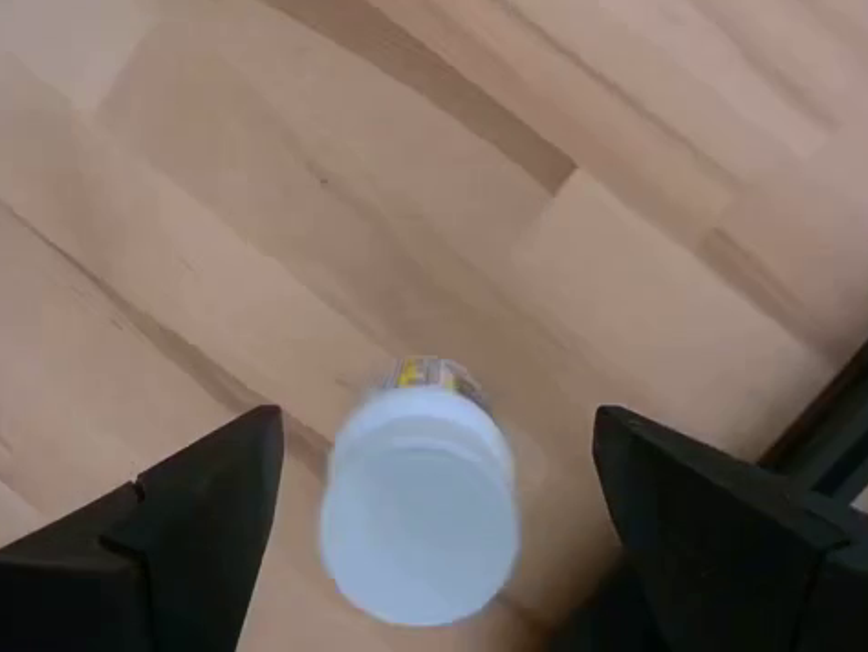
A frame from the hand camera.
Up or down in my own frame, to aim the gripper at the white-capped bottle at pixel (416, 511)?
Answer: down
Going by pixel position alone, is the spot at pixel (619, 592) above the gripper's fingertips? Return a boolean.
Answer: false
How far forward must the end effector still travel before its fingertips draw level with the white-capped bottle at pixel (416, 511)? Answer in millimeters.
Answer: 14 mm
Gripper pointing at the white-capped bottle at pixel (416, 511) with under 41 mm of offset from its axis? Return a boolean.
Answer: true
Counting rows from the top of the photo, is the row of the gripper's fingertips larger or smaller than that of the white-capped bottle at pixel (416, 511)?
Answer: smaller
